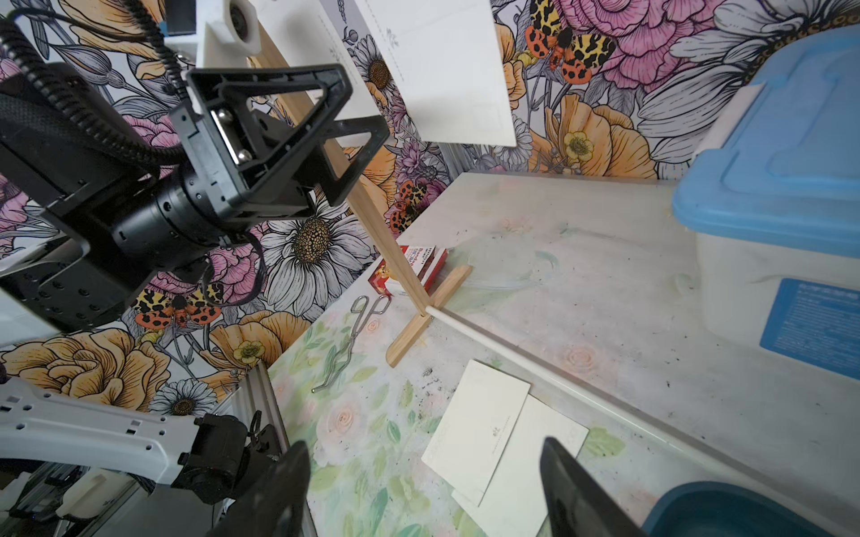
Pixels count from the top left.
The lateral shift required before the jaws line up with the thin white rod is 97 millimeters right.
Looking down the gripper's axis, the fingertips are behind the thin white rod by 275 millimeters.
